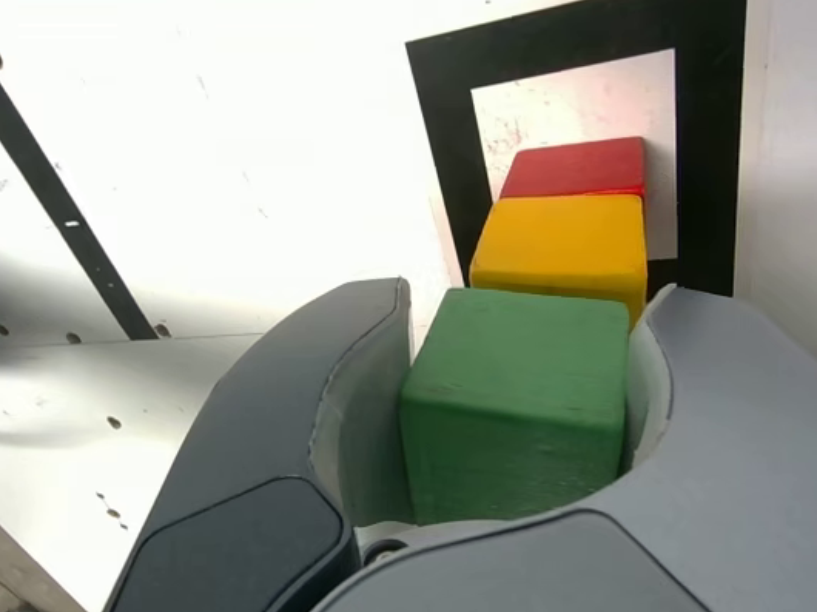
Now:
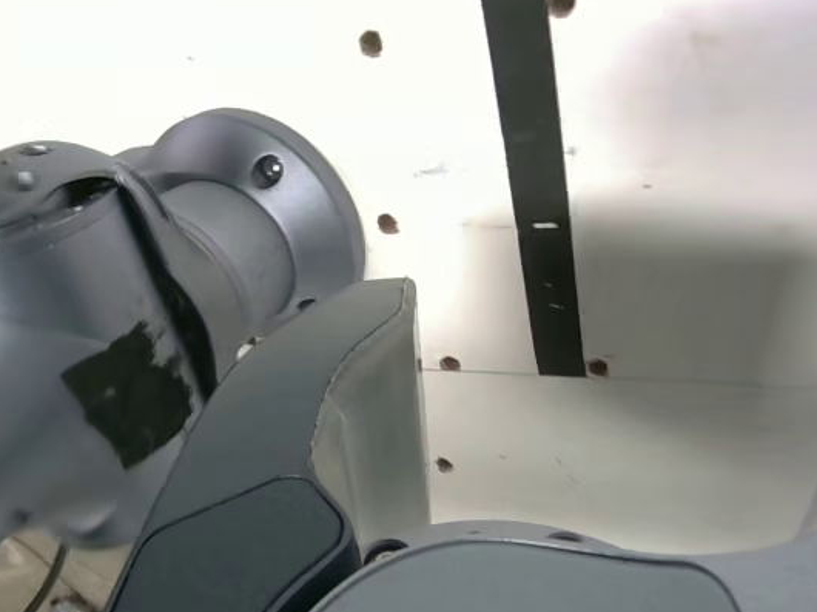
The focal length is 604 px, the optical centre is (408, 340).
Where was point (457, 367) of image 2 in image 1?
[79, 341]
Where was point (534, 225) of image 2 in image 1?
[66, 224]
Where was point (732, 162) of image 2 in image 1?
[152, 167]
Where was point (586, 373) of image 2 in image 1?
[158, 336]
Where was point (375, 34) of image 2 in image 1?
out of view
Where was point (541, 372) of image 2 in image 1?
[131, 338]
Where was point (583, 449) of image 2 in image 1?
[190, 397]
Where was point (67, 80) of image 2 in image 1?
out of view
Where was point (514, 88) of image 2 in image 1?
out of view
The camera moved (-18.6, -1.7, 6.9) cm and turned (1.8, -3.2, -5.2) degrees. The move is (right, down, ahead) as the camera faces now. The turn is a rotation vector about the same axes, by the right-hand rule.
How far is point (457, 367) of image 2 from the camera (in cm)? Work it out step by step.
Match in image 1: (79, 341)
Lens distortion: small
Corrected for the turn = (79, 341) rotated by (-1.8, 3.2, 5.2) degrees = (122, 332)
Shift in x = 122 - 457 = -335 px
Pixels from centre = 122 - 408 = -286 px
Depth = (focal length * move right - pixels from centre * move ahead) / shift = (604 * (-18.6) - (-286) * 6.9) / (-335) = (-11234.4 - (-1973.4)) / (-335) = -9261 / (-335) = 27.6 cm
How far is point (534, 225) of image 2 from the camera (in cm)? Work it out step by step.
Match in image 1: (66, 224)
Lens distortion: small
Corrected for the turn = (66, 224) rotated by (-1.8, 3.2, 5.2) degrees = (122, 219)
Shift in x = 122 - 534 = -412 px
Pixels from centre = 122 - 408 = -286 px
Depth = (focal length * move right - pixels from centre * move ahead) / shift = (604 * (-18.6) - (-286) * 6.9) / (-412) = (-11234.4 - (-1973.4)) / (-412) = -9261 / (-412) = 22.5 cm
